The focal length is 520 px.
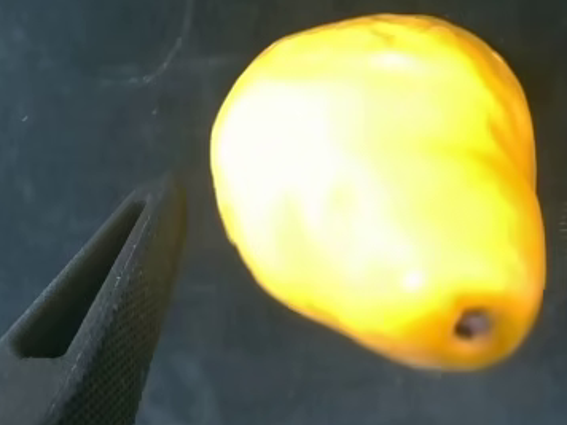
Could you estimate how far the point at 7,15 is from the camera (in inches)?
5.31

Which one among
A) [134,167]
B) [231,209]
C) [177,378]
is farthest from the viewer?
[177,378]

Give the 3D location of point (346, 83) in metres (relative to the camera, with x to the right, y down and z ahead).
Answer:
(0.012, -0.023, 0.093)

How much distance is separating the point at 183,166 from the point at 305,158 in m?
0.071

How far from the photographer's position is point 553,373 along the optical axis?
0.184 meters

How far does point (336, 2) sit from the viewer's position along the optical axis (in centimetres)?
12.2

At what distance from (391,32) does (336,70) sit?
1.5 cm

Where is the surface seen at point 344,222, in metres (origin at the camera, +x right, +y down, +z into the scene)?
(0.010, 0.002, 0.081)

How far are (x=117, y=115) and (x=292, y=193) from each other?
0.076 metres

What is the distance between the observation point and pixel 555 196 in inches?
5.65

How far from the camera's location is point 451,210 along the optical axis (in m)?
0.074

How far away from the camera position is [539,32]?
11.9cm

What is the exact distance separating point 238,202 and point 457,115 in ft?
0.145

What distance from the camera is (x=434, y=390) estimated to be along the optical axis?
0.197 metres

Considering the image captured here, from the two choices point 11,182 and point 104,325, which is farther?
point 11,182

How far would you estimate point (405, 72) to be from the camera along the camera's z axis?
9.1cm

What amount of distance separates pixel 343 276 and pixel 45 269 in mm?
138

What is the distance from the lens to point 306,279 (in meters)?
0.090

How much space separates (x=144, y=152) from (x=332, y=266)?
0.088 metres

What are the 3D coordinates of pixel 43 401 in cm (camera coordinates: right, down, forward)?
(-3.3, 2.6, 7.4)

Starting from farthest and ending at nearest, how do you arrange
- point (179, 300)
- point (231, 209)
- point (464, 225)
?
1. point (179, 300)
2. point (231, 209)
3. point (464, 225)

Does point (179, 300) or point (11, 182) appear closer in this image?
point (11, 182)
